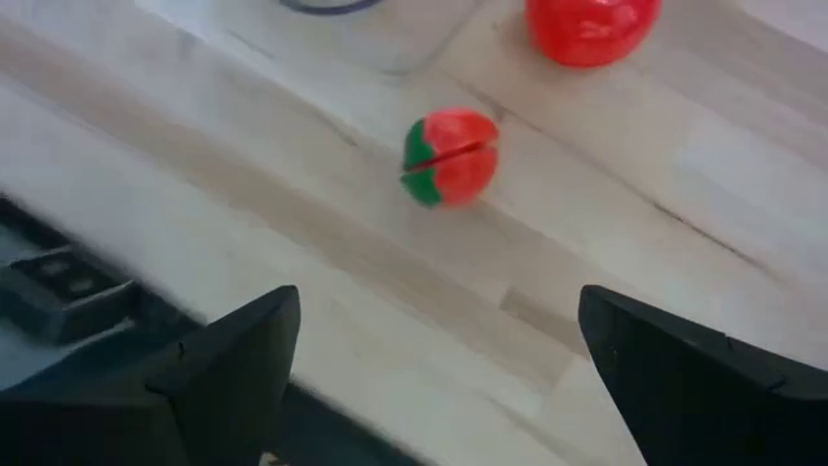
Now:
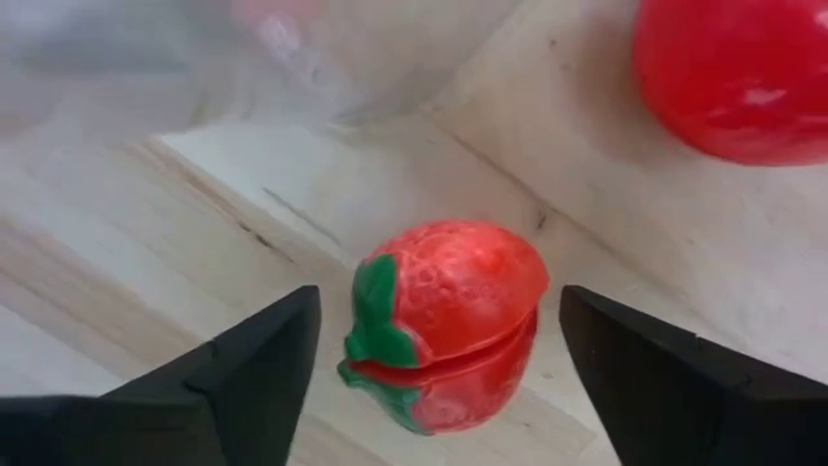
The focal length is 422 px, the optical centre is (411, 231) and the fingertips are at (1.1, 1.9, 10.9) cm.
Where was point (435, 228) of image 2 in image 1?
[440, 110]
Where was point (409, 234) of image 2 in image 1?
[429, 116]
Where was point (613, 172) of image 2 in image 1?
[533, 88]
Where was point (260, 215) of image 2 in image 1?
[354, 132]
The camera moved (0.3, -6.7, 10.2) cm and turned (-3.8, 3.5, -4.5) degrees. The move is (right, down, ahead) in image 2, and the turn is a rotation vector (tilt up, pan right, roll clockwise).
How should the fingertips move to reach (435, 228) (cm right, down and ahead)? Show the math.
Same point in image 1: (440, 110)
Lens distortion: small
With the camera's turn undone = (440, 110) rotated by (3.8, -3.5, 4.5) degrees = (425, 81)
Disparity in y = 81 - 228 = -147 px
Pixels from centre = 81 - 231 = -150 px
Depth = (focal length * move down - pixels from centre * move ahead) / disparity = (422 * (-6.7) - (-150) * 10.2) / (-147) = (-2827.4 - (-1530)) / (-147) = -1297.4 / (-147) = 8.8 cm
Right of the camera = (x - centre x) * depth / focal length = (435 - 411) * 8.8 / 422 = 0.5 cm
Down from the camera = (y - centre y) * depth / focal length = (228 - 231) * 8.8 / 422 = -0.1 cm
From the fingertips = (right, down, depth) - fingertips = (0.5, -0.1, 8.8) - (1.1, 1.9, 10.9) = (-0.6, -2.0, -2.1) cm
If I closed now, would that point be between the fingertips? no
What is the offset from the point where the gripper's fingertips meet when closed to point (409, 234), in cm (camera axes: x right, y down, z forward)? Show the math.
Same point in image 1: (429, 116)
Lens distortion: small
With the camera's turn undone = (429, 116) rotated by (3.8, -3.5, 4.5) degrees = (414, 86)
Disparity in y = 86 - 234 = -148 px
Pixels from centre = 86 - 231 = -145 px
Depth = (focal length * move down - pixels from centre * move ahead) / disparity = (422 * (-6.7) - (-145) * 10.2) / (-148) = (-2827.4 - (-1479)) / (-148) = -1348.4 / (-148) = 9.1 cm
Right of the camera = (x - centre x) * depth / focal length = (409 - 411) * 9.1 / 422 = 0.0 cm
Down from the camera = (y - centre y) * depth / focal length = (234 - 231) * 9.1 / 422 = 0.1 cm
From the fingertips = (right, down, depth) - fingertips = (0.0, 0.1, 9.1) - (1.1, 1.9, 10.9) = (-1.1, -1.8, -1.8) cm
If I closed now, would that point be between the fingertips? no
